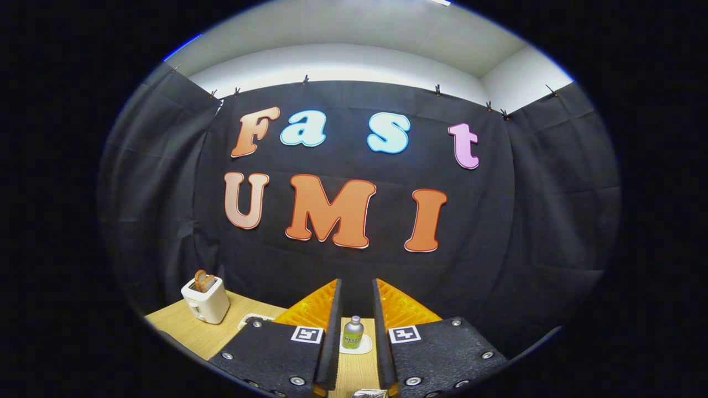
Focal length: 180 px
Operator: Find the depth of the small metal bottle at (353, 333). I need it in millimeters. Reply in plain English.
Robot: The small metal bottle at (353, 333) appears at a camera distance of 408 millimeters.
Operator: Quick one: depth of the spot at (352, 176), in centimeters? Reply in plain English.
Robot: The depth of the spot at (352, 176) is 74.2 centimeters.
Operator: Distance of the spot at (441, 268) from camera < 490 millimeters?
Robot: No
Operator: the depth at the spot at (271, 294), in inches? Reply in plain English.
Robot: Looking through the camera, the spot at (271, 294) is about 30.1 inches away.
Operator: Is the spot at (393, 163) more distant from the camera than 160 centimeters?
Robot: No
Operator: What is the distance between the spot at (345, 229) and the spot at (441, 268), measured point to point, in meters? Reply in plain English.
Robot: Measured in 3D, the distance from the spot at (345, 229) to the spot at (441, 268) is 0.493 meters.
